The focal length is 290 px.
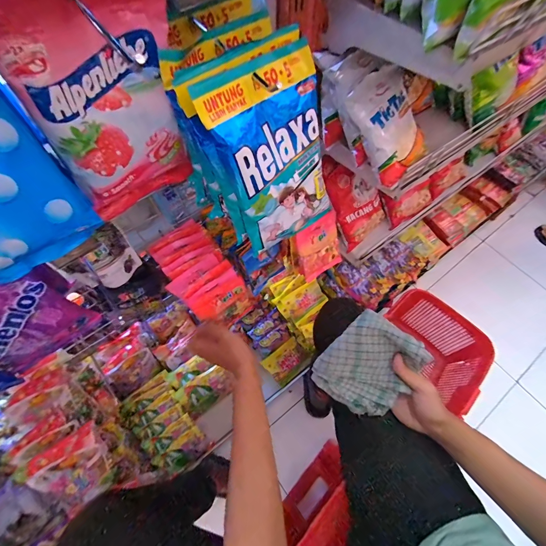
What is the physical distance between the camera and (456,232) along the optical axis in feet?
3.453

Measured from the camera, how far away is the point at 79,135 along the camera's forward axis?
25.7 cm

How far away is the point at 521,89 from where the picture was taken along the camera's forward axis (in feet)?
1.854

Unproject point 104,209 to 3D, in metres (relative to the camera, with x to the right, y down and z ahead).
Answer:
(-0.188, -0.071, 0.329)

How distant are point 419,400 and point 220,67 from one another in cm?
45.4

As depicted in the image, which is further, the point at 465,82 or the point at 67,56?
the point at 465,82

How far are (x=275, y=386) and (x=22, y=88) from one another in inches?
30.95

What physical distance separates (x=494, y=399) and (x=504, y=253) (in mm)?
661

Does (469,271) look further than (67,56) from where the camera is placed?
Yes

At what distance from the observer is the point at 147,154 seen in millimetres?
311

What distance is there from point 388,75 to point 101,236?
51.6 centimetres

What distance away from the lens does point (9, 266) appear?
251mm

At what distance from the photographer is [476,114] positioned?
55.6cm

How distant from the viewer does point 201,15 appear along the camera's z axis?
0.293m

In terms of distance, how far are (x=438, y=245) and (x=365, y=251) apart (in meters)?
0.448

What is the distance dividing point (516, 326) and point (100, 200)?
5.112 ft

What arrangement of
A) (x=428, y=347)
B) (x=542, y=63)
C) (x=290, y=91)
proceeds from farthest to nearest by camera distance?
(x=428, y=347), (x=542, y=63), (x=290, y=91)

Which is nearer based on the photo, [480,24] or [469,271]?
[480,24]

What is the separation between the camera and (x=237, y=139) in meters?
0.269

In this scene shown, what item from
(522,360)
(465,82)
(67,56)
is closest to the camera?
(67,56)

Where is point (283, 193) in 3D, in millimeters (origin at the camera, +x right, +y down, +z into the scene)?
(11, -88, 324)

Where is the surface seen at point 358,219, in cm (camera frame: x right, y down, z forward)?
(20.3, -12.8, 69.5)

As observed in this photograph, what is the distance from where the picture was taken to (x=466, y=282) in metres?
1.326
